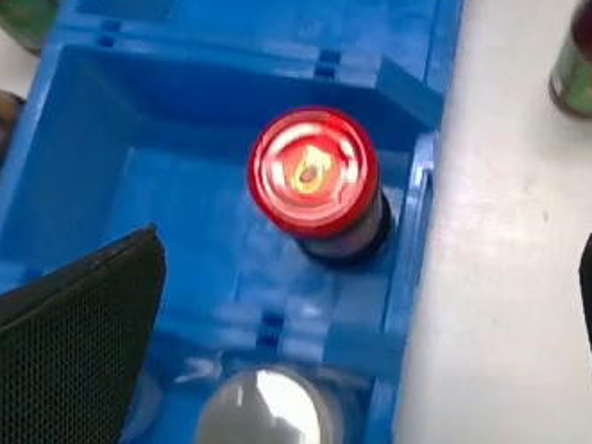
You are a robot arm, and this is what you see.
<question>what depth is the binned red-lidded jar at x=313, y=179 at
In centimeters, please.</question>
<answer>The binned red-lidded jar at x=313, y=179 sits about 35.2 cm away.</answer>
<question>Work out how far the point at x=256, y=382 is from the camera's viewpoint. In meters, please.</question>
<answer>Somewhere near 0.321 m.</answer>
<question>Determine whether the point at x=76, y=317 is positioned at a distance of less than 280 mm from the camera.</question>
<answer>Yes.</answer>
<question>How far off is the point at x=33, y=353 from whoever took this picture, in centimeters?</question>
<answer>10.6 cm or so.</answer>
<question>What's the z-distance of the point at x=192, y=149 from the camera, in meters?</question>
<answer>Looks like 0.518 m.</answer>
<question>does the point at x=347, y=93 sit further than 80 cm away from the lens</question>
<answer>No.</answer>
